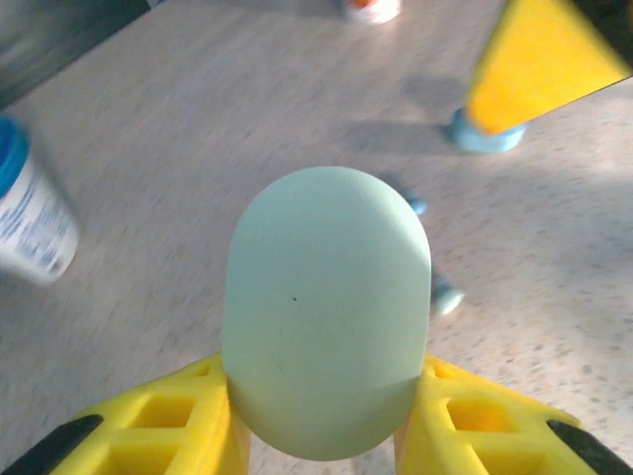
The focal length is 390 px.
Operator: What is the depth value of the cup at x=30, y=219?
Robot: Roughly 0.259 m.
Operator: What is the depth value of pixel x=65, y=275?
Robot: Roughly 0.302 m.
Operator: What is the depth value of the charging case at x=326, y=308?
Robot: Roughly 0.070 m.
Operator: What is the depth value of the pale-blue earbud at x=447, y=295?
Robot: Roughly 0.258 m.
